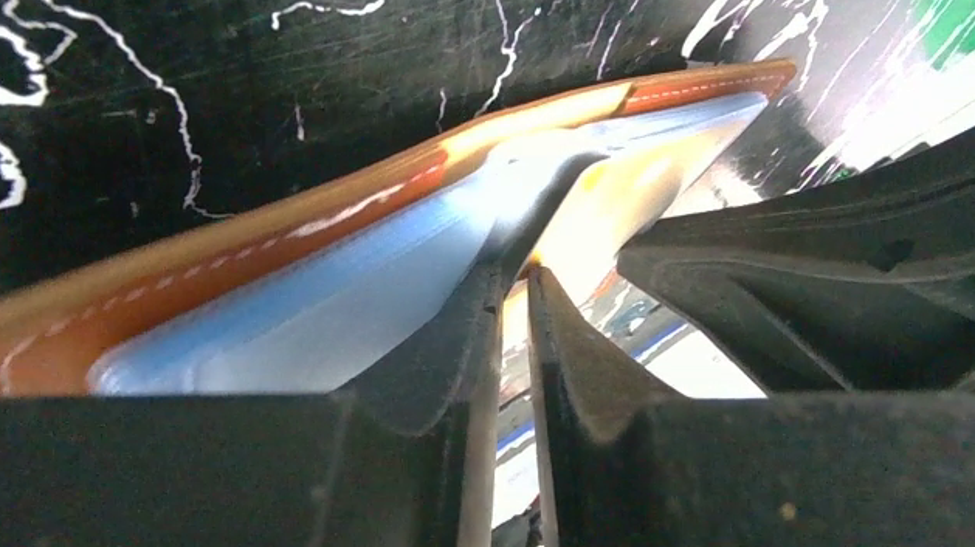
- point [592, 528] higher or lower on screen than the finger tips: lower
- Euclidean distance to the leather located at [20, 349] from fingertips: 92 millimetres
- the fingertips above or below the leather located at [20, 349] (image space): above
